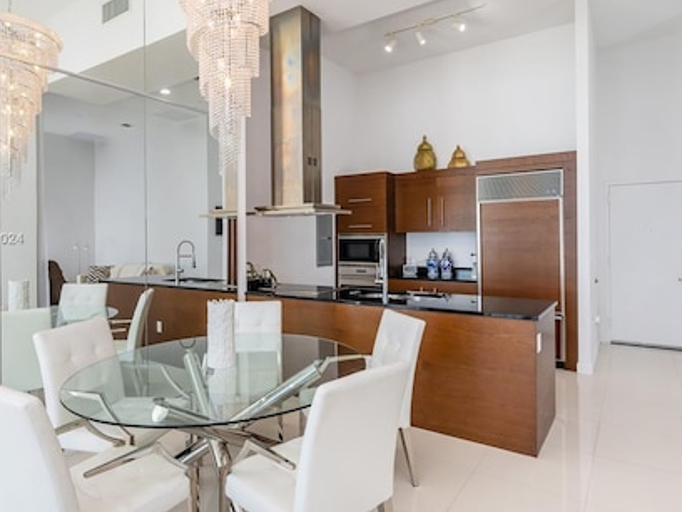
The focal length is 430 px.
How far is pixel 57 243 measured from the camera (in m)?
3.30

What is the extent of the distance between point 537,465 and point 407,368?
5.30 ft

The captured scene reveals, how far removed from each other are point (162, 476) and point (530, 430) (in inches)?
83.8

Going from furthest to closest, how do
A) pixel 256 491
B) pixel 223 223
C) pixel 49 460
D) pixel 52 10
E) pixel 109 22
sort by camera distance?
pixel 223 223
pixel 109 22
pixel 52 10
pixel 256 491
pixel 49 460

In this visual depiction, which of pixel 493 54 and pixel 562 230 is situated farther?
pixel 493 54

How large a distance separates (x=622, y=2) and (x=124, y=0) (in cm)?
485

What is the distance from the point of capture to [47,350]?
7.24 ft

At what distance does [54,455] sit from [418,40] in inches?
208

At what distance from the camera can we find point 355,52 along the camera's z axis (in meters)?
5.60

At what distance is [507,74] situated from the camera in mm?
5266

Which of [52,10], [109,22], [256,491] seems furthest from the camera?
[109,22]

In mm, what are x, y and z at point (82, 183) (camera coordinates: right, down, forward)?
(-2145, -613, 3593)

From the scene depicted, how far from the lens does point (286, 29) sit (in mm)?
3906

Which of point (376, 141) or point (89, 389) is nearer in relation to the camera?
point (89, 389)

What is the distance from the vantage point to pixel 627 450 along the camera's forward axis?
277cm

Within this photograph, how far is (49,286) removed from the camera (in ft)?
10.5

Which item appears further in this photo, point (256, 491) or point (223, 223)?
point (223, 223)

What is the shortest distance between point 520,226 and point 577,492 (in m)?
2.86

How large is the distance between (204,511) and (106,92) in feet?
10.8

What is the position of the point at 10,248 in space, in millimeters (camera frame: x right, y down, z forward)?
(-2192, -57, 2892)

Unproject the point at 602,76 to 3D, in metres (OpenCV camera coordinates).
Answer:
(3.34, -2.30, 5.41)

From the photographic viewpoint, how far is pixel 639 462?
263 centimetres

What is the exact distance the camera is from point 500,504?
224cm
